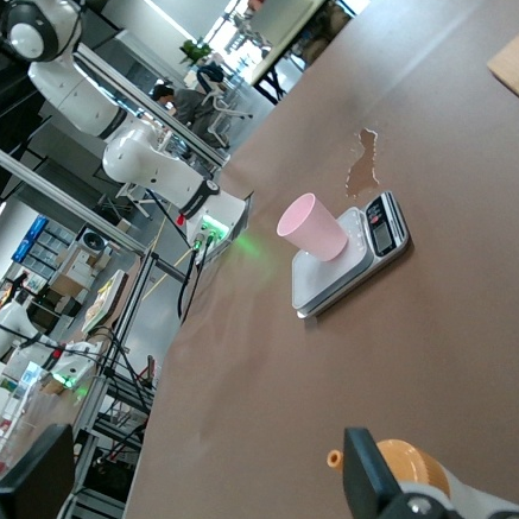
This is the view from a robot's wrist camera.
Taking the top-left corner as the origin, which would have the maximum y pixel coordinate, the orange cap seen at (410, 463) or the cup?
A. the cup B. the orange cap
B. the orange cap

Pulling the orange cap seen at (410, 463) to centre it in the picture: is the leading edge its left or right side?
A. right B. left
B. left

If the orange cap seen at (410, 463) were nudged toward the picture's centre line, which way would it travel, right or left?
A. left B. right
A. left

